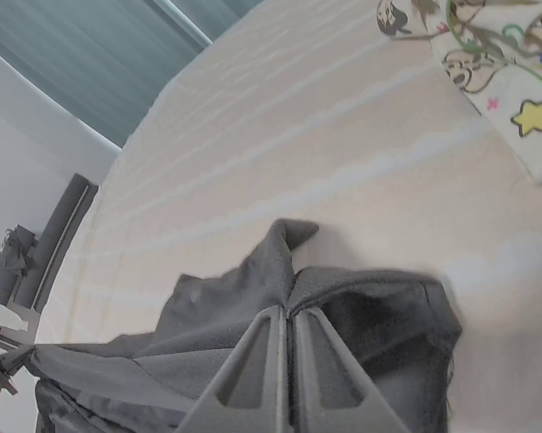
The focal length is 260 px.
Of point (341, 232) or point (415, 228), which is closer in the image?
point (415, 228)

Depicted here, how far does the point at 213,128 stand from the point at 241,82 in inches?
4.36

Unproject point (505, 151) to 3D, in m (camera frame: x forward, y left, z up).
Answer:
(0.103, -0.123, 0.030)

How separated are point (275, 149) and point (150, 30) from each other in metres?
1.691

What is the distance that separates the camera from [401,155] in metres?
0.148

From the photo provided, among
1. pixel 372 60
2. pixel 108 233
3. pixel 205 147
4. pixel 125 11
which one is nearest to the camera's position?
pixel 372 60

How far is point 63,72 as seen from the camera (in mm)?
1517

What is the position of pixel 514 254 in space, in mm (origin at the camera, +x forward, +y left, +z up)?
(87, -106, -21)

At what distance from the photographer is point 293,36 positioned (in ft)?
1.228

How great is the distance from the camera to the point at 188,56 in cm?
144.0

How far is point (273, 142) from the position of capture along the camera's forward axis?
0.834ft

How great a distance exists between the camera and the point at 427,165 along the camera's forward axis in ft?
0.438

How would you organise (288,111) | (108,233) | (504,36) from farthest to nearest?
(108,233) → (288,111) → (504,36)

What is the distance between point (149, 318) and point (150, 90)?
194.5cm

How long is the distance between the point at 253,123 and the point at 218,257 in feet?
0.558

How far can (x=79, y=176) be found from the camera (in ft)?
6.453

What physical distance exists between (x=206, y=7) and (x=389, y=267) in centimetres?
162.4

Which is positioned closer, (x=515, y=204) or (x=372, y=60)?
(x=515, y=204)

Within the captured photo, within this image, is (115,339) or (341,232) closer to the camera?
(341,232)

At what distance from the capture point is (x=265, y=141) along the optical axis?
265mm

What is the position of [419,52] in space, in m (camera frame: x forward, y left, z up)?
(0.170, -0.126, 0.134)

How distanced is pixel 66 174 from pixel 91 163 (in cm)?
25.4

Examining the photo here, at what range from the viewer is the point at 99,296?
1.321 feet
